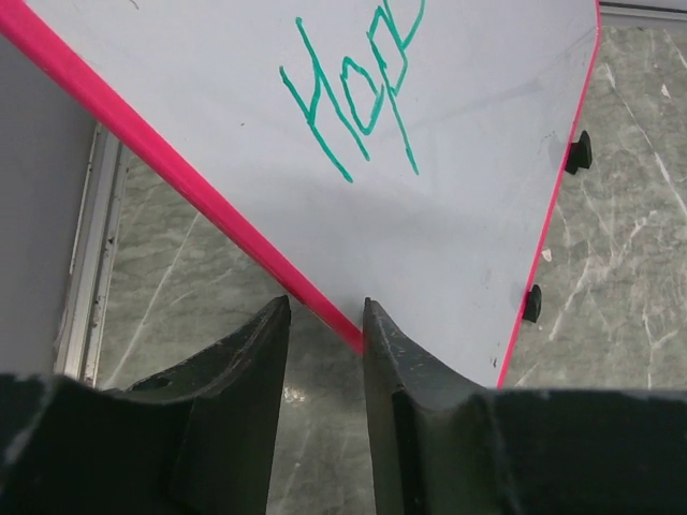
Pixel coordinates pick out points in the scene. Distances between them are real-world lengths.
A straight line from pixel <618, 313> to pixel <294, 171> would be 0.310 meters long.
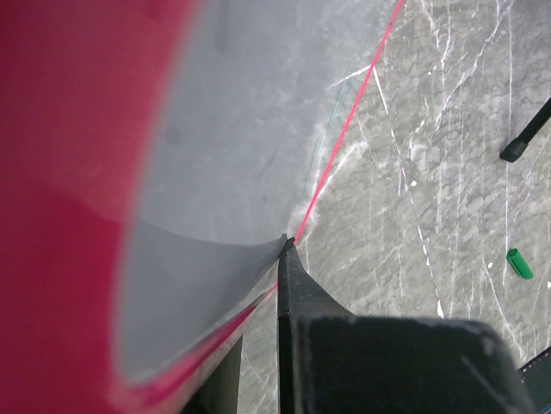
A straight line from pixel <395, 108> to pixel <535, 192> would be 0.228 meters long.
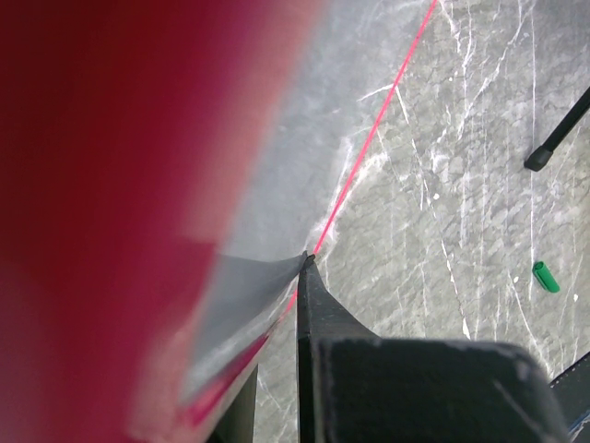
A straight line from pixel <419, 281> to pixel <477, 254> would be 0.080 meters long.
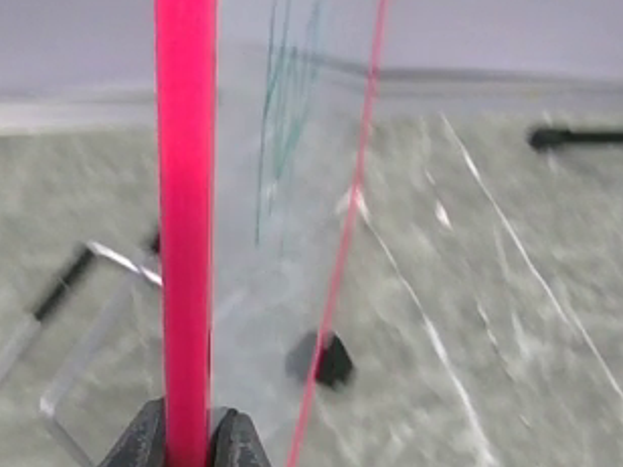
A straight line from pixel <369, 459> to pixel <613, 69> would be 0.436 meters long.
